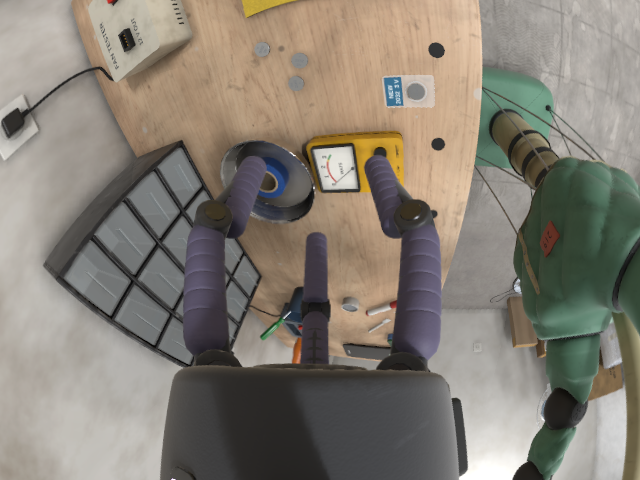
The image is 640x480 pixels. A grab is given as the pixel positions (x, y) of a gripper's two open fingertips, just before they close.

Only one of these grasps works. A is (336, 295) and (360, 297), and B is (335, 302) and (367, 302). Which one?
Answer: B

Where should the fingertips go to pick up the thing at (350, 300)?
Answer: [[338, 300], [362, 304]]

